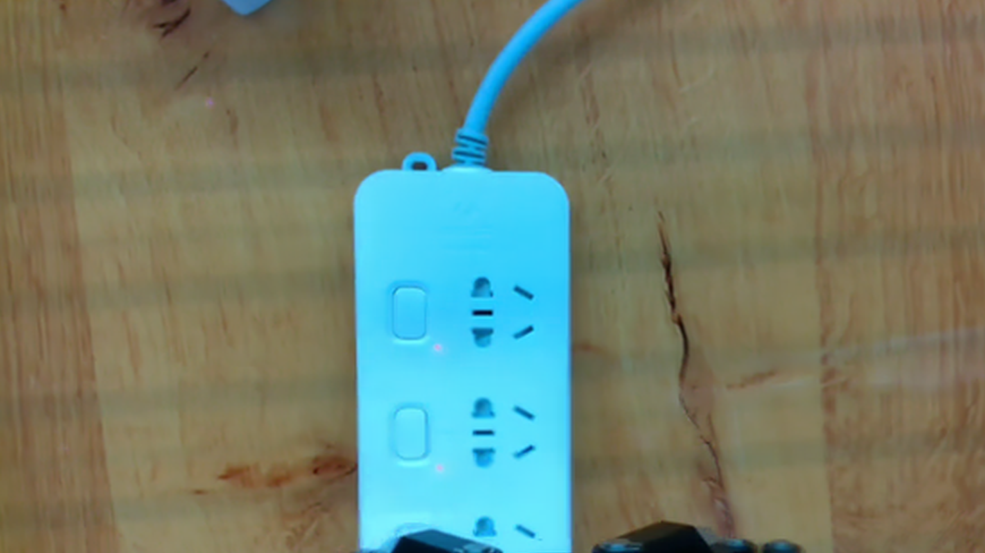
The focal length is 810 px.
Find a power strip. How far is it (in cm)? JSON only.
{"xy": [461, 226], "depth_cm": 28.0}
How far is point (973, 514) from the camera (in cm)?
32.8
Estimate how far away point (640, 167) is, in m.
0.310
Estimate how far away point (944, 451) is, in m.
0.325
